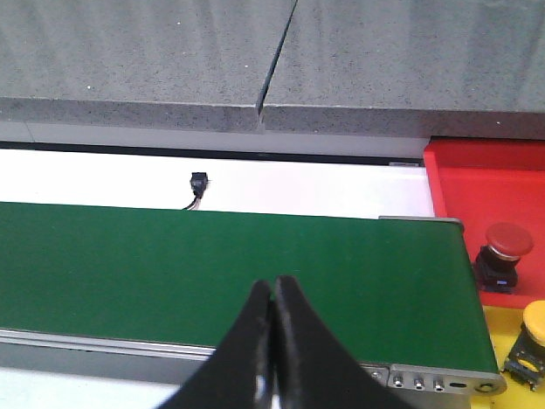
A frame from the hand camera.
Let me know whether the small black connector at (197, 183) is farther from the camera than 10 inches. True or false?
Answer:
True
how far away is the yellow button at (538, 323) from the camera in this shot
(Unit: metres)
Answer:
I'd estimate 0.330 metres.
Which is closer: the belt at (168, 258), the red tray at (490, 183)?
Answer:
The belt is closer to the camera.
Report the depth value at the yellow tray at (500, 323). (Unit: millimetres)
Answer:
Around 402 millimetres.
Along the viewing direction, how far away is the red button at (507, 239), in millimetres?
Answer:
Roughly 386 millimetres.
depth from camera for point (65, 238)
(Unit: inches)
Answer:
Approximately 17.0 inches.
